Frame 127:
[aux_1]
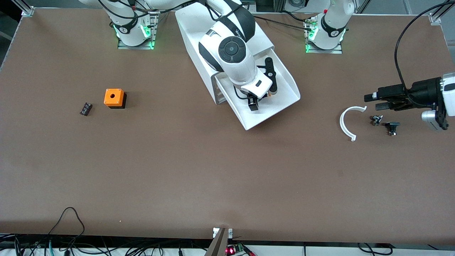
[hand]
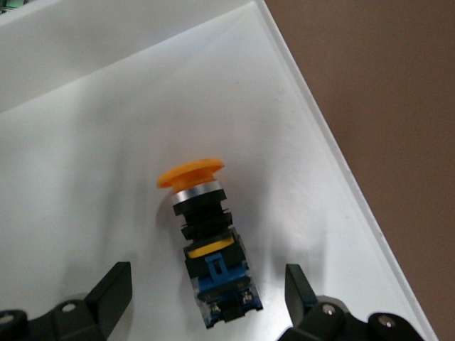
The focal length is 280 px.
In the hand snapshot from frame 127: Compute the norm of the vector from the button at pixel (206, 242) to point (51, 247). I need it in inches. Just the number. 4.3
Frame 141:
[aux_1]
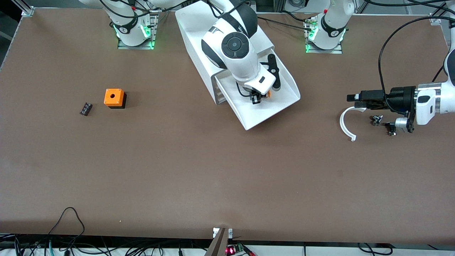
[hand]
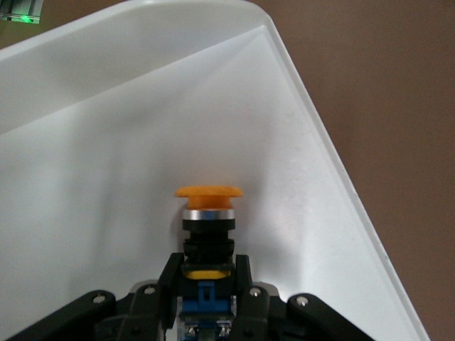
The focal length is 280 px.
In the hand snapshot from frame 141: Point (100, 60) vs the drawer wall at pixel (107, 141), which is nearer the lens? point (100, 60)
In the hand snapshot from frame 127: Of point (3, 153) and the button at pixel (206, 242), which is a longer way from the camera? point (3, 153)
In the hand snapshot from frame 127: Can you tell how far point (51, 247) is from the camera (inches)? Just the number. 6.6
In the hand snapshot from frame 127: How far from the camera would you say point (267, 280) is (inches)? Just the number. 6.4
